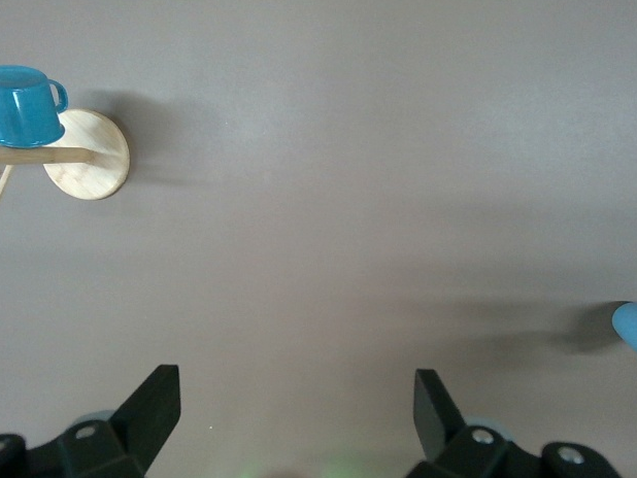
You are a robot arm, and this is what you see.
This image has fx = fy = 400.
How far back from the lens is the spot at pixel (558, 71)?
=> I'd estimate 20.8 inches.
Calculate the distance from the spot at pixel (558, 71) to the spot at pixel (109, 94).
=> I get 24.6 inches.
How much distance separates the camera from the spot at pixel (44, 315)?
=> The depth is 25.9 inches.
